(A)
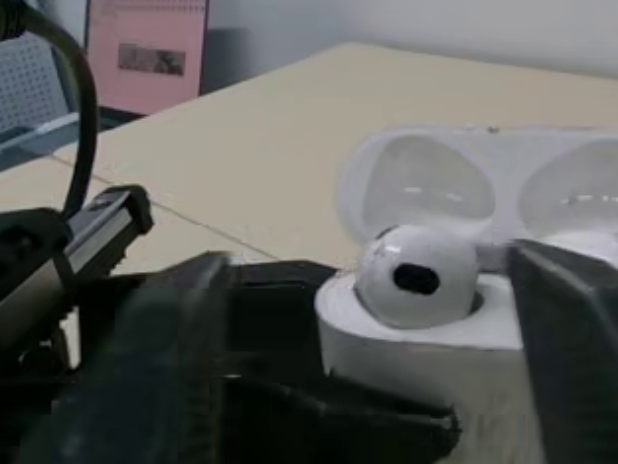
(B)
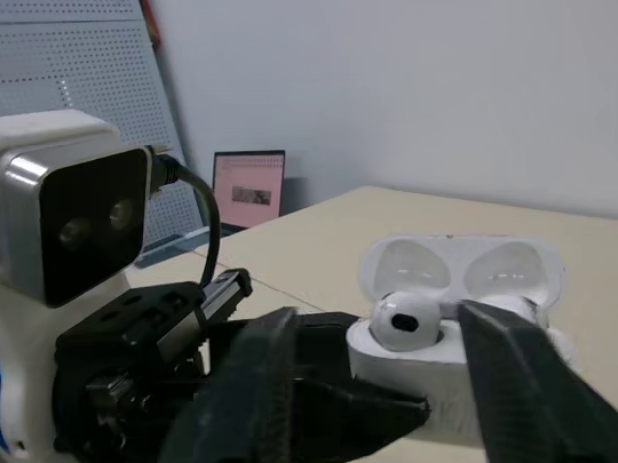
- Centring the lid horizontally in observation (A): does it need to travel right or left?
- left
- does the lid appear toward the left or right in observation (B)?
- right
